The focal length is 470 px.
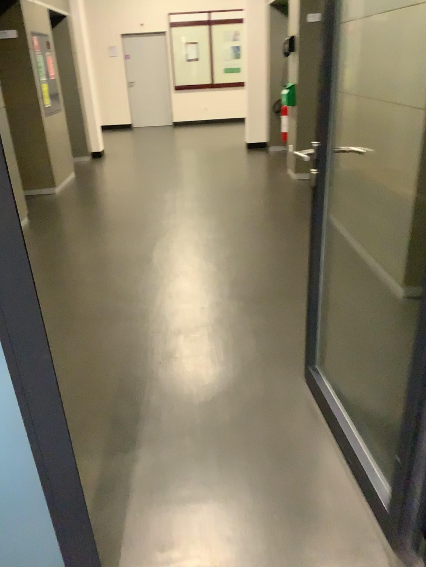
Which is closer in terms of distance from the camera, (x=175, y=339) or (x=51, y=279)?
(x=175, y=339)

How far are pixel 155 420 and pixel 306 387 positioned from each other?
0.69m

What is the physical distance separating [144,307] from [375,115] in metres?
1.99

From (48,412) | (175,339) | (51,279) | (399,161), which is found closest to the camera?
(48,412)

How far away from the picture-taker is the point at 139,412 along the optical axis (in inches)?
81.1

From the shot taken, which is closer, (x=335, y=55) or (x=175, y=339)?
(x=335, y=55)

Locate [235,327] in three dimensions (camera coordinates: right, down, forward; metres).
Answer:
(0.13, 0.29, 2.69)

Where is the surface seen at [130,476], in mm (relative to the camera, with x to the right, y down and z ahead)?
(-299, 734, 1738)

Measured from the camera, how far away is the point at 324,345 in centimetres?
212

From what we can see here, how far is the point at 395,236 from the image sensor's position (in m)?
2.95

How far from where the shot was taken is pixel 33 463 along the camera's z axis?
1.10m

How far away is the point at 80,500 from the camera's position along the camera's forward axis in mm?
1131

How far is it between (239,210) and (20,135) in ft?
7.55

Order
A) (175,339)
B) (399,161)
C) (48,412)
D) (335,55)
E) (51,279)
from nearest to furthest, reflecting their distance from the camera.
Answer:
(48,412), (335,55), (175,339), (399,161), (51,279)

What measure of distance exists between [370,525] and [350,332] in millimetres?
1242

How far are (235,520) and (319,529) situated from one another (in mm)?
270

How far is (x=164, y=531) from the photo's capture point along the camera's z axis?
152 cm

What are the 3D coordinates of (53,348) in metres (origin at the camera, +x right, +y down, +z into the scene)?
(-0.88, 0.39, 2.61)

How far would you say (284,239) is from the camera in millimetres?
3977

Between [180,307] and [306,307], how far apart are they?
111 centimetres

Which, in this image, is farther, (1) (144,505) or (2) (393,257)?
(2) (393,257)

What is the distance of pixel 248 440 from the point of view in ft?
6.16

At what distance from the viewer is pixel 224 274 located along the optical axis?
3.36 metres
